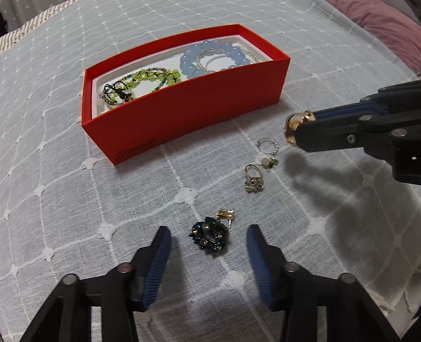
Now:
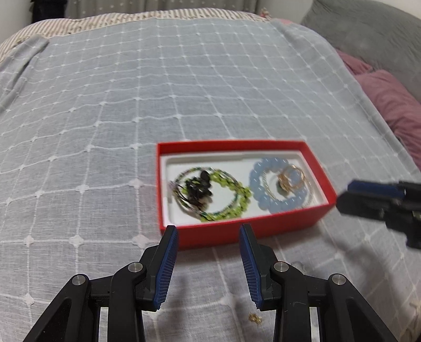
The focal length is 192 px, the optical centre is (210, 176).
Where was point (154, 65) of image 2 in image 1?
[96, 30]
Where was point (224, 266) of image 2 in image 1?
[174, 160]
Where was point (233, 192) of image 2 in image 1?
[162, 79]
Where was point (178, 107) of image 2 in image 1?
[119, 49]
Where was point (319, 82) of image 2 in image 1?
out of view
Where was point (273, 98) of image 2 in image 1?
[217, 16]
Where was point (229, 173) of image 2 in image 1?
[158, 67]
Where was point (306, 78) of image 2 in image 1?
out of view
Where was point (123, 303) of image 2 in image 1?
on the gripper
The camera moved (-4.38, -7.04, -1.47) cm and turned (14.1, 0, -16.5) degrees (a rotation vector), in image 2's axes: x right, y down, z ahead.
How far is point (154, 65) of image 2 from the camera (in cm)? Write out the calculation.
Match in image 1: (96, 30)
Lens distortion: too large to triangulate
Estimated depth ≈ 44.5 cm
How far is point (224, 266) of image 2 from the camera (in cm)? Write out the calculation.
Match in image 1: (174, 160)
Lens distortion: too large to triangulate
Estimated depth ≈ 17.2 cm
